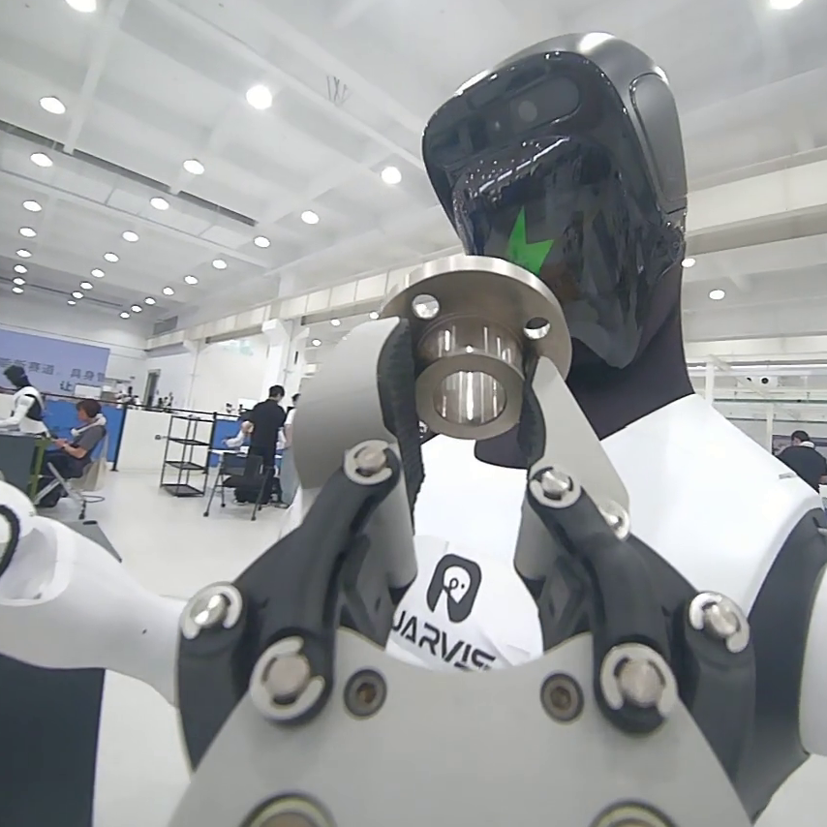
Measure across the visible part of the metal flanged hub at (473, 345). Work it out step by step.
Real span ≈ 4.5 cm
Edges: (417, 367), (562, 311)
Apparent span = √((562 − 417)² + (367 − 311)²) = 155 px
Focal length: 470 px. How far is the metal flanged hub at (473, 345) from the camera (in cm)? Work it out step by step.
Depth = focal length × real span / apparent span = 470 × 4.5 / 155 = 13.6 cm
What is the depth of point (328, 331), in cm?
775.6
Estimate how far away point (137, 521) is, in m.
3.991
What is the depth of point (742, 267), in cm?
673.6
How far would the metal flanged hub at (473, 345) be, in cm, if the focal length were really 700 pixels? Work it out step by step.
Depth = focal length × real span / apparent span = 700 × 4.5 / 155 = 20.3 cm
